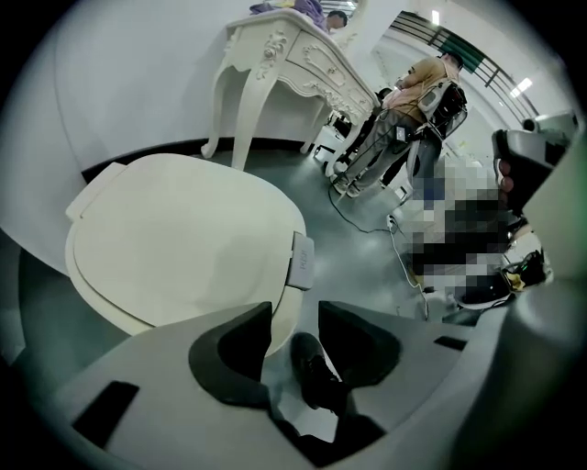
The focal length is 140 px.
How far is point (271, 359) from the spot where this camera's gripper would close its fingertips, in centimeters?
46.1

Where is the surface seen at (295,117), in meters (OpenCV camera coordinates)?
(0.009, -0.993, 0.973)

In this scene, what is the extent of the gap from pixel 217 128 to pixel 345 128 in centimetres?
120.6

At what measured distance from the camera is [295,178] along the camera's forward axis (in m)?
1.03

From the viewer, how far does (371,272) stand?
2.756ft

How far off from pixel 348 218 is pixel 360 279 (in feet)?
1.64

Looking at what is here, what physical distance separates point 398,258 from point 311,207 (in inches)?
38.20

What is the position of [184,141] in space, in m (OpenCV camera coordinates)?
(-0.648, -0.547, 0.596)

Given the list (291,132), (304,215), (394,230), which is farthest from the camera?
(394,230)

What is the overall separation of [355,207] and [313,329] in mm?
1091

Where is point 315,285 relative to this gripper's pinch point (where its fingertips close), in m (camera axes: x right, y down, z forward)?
(0.091, 0.183, 0.509)

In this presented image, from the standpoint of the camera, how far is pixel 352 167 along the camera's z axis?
1108 millimetres

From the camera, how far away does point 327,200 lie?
1.06 metres

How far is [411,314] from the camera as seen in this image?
0.79 m

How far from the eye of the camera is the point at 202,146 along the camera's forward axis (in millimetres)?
690

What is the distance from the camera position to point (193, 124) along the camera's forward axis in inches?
21.82

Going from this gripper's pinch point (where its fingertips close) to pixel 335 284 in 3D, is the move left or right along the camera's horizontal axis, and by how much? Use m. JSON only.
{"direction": "right", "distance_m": 0.198}

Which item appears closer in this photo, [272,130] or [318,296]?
[318,296]

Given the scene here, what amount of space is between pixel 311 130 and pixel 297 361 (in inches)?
66.49

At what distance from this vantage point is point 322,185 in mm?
1151

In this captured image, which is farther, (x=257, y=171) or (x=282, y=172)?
(x=282, y=172)

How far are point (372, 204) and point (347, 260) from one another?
1.05 m

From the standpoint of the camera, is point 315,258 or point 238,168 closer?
point 238,168

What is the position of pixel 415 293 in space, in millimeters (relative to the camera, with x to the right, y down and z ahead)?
(1095, 533, 958)

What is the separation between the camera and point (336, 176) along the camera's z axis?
1282 millimetres

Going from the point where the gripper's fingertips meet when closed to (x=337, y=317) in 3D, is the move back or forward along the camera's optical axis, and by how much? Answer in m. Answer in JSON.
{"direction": "back", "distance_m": 0.027}

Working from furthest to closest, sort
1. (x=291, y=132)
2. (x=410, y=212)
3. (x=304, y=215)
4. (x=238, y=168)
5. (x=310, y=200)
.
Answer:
(x=410, y=212), (x=291, y=132), (x=310, y=200), (x=304, y=215), (x=238, y=168)
